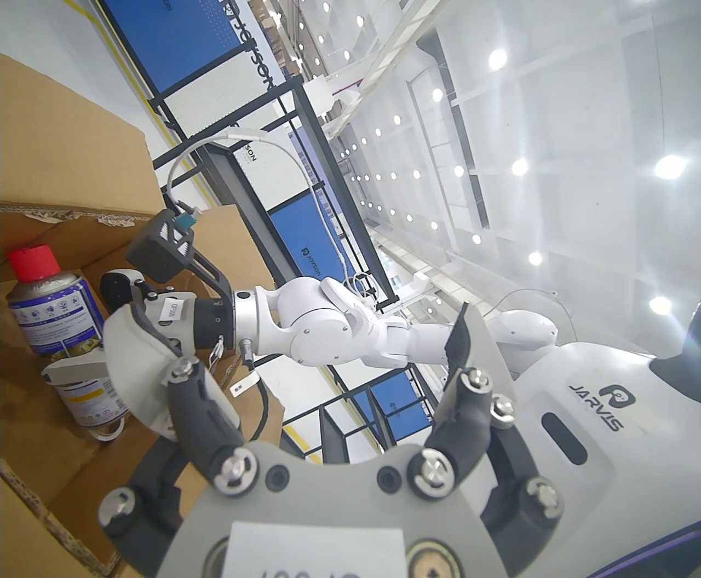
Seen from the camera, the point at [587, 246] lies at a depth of 3.8 meters.
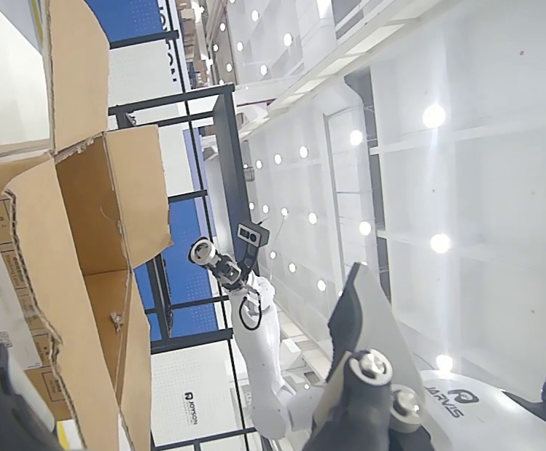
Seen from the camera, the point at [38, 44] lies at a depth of 2.5 meters.
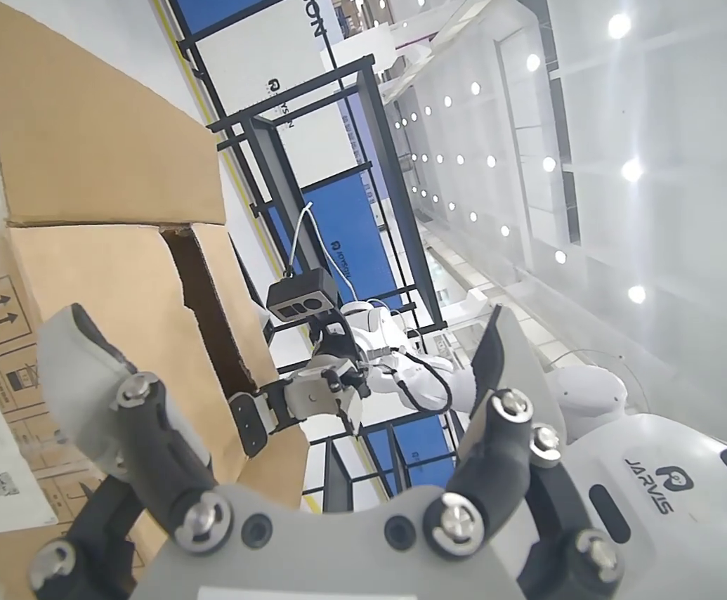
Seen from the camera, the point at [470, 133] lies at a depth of 6.0 meters.
